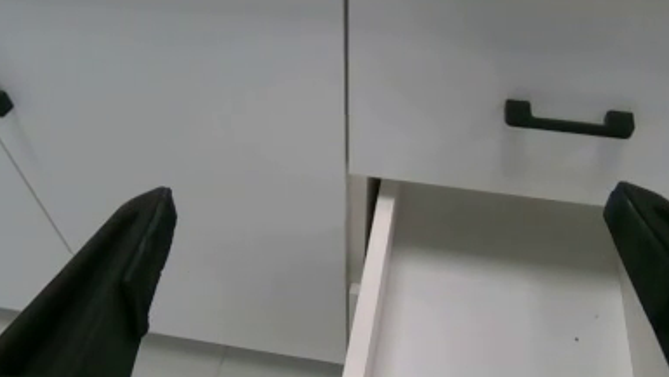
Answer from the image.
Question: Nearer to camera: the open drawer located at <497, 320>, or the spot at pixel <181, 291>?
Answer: The open drawer located at <497, 320>

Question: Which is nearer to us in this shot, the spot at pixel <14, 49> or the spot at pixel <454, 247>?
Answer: The spot at pixel <14, 49>

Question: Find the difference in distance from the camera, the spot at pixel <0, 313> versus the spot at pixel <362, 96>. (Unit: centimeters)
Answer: 56.0 cm

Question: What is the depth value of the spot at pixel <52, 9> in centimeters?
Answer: 51.3 cm

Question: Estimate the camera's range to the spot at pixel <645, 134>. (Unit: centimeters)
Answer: 48.3 cm

